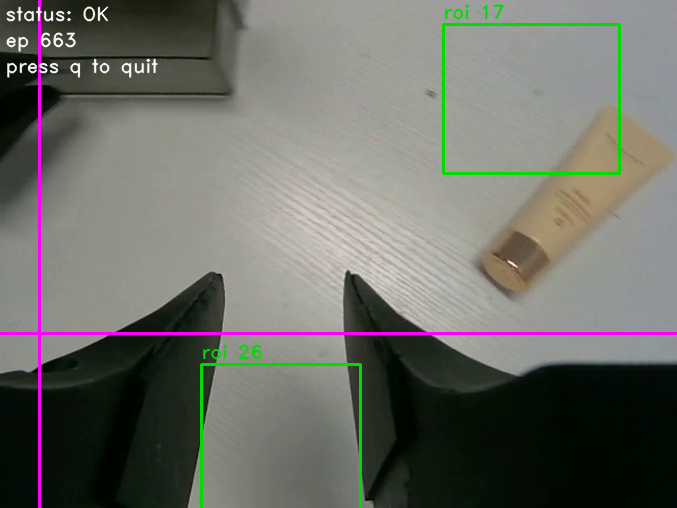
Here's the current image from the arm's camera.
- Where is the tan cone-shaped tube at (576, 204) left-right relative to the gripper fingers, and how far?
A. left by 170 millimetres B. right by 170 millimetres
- B.
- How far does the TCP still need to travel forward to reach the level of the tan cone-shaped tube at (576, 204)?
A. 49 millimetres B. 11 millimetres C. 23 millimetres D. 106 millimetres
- D.
